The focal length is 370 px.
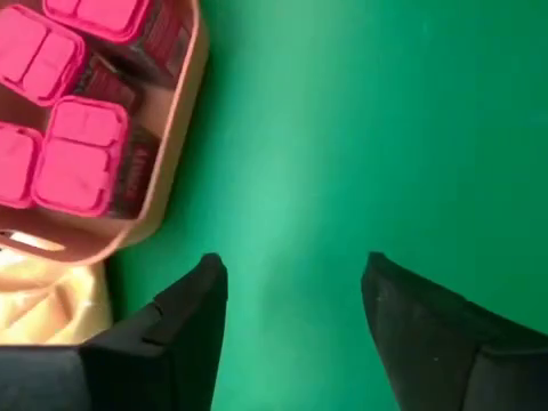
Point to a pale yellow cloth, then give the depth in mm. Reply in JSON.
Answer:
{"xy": [22, 311], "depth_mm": 239}

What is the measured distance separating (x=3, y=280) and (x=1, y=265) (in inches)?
0.44

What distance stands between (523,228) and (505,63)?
0.105 m

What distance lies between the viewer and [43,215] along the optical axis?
0.254 metres

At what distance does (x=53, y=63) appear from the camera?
0.189 meters

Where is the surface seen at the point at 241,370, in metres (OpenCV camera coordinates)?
(-0.022, 0.112, 0.248)

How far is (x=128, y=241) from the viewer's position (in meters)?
0.213

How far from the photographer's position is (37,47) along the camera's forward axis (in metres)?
0.191

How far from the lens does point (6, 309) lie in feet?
0.783

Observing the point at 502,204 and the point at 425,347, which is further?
the point at 502,204

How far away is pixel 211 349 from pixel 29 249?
0.587 ft

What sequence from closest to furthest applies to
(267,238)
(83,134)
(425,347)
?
(425,347)
(83,134)
(267,238)

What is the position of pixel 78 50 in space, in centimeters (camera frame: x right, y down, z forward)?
(-10.4, -8.2, 19.2)

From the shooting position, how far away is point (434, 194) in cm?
24.0

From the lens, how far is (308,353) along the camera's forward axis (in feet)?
0.796

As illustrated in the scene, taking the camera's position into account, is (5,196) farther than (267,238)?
No

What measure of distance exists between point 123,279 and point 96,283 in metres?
0.023

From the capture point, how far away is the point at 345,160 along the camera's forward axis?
24.9 centimetres
